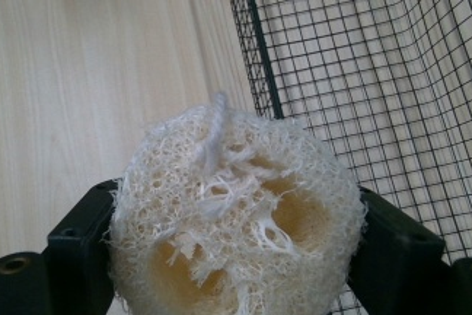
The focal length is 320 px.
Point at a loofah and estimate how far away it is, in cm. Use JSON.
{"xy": [238, 216], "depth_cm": 6.1}
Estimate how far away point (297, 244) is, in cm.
6.4
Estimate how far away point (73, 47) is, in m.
0.284
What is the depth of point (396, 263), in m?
0.063
